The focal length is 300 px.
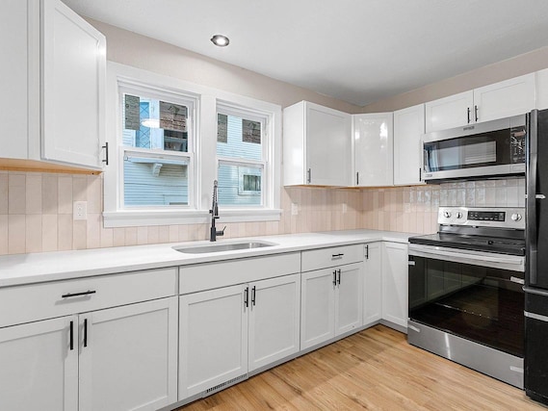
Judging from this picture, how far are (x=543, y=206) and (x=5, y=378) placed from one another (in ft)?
9.53

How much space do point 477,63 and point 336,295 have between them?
7.91 ft

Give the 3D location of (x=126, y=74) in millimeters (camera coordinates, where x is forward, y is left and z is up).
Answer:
(2163, 1075, 954)

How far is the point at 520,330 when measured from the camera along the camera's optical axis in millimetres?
1959

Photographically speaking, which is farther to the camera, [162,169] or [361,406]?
[162,169]

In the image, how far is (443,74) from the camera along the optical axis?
9.55 ft

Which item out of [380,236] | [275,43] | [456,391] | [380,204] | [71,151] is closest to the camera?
[71,151]

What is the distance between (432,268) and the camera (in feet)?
8.01

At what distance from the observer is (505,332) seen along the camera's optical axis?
205 centimetres

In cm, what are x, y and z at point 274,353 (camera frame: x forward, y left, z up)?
(215, 0, -107)

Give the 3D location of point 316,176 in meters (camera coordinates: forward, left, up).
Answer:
(2.94, -0.42, 0.28)

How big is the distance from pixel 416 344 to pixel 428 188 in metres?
1.54

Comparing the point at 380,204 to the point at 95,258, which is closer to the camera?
the point at 95,258

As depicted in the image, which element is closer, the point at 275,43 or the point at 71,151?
the point at 71,151

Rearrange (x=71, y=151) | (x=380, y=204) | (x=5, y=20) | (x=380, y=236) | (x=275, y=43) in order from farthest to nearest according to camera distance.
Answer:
(x=380, y=204)
(x=380, y=236)
(x=275, y=43)
(x=71, y=151)
(x=5, y=20)

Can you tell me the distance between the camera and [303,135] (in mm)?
2865

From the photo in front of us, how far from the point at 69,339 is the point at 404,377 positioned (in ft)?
6.82

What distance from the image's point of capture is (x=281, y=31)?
7.17 ft

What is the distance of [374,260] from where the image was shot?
9.37 feet

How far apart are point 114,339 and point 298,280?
1264 mm

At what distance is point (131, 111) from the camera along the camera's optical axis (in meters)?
2.32

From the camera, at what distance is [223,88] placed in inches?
105

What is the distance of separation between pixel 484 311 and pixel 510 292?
0.24 metres
